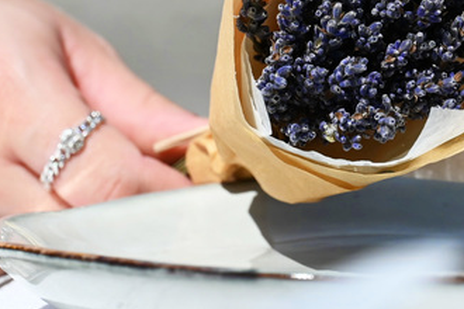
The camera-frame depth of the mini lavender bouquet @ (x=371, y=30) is 0.371 meters.
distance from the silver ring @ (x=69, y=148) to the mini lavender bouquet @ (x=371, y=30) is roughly 0.103 meters
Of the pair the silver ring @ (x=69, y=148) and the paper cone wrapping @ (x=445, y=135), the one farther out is the silver ring.
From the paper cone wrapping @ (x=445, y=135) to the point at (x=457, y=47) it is 0.020 meters.
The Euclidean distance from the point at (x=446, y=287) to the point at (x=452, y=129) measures 0.043 meters.
